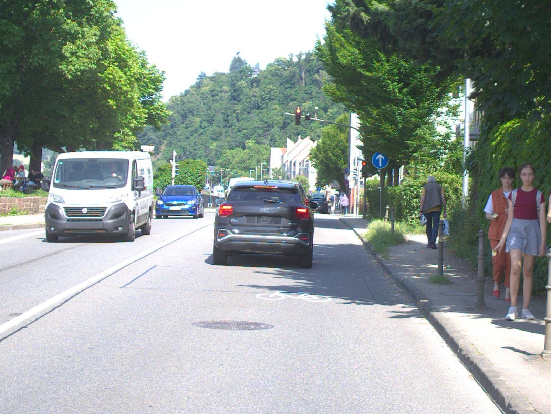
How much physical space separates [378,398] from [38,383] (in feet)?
8.00

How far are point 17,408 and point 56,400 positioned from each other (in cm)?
32

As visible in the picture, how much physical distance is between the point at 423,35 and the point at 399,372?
8904mm

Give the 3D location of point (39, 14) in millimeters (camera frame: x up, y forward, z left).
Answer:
(7683, 47480, 9496)

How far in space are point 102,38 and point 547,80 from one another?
36.8 meters

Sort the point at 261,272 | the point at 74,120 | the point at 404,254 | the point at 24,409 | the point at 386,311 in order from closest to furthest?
1. the point at 24,409
2. the point at 386,311
3. the point at 261,272
4. the point at 404,254
5. the point at 74,120

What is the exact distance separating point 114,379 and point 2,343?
1.89 m

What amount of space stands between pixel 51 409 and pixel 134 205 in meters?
20.1

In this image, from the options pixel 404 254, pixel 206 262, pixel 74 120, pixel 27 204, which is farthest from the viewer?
pixel 74 120

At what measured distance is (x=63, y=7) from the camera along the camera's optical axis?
47.7 metres

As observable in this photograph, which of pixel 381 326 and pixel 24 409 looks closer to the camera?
pixel 24 409

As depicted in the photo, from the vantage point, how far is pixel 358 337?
11.5 meters

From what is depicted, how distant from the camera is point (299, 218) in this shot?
20.2 m

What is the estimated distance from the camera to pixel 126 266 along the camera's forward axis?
19.1 meters

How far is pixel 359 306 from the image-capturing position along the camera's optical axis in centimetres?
1451

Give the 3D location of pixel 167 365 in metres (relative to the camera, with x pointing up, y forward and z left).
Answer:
(-1.26, 9.48, 0.87)

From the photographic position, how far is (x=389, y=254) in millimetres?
23915

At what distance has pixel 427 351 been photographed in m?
10.8

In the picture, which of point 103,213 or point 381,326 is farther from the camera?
point 103,213

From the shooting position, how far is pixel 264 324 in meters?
12.4

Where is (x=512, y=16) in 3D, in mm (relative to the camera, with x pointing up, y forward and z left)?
(1985, 12408, -2495)

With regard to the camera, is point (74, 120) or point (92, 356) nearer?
point (92, 356)

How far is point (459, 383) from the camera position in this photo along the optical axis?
9.08 meters
